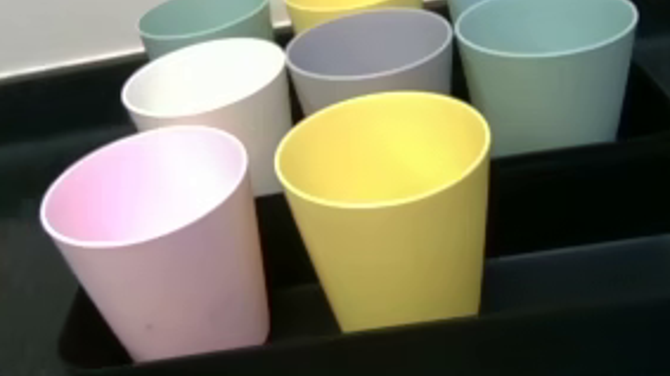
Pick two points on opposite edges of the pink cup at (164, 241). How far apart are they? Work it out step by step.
Physical size ≈ 6.6 cm
Opposite edges: (66, 256), (255, 229)
Size in pixels = sqrt((255 - 66)^2 + (256 - 229)^2) = 191 px
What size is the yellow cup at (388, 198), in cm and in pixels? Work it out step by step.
Physical size ≈ 8.7 cm
Opposite edges: (375, 96), (406, 323)
Size in pixels = sqrt((406 - 375)^2 + (323 - 96)^2) = 229 px
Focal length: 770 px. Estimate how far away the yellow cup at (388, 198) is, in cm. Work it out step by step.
Distance from the camera = focal length * physical size / size in pixels = 770 * 8.7 / 229 = 29.3 cm
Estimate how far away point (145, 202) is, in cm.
29.8
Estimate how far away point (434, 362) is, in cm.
26.2
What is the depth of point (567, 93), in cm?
31.1
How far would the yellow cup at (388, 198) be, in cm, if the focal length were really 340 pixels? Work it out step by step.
Distance from the camera = focal length * physical size / size in pixels = 340 * 8.7 / 229 = 12.9 cm
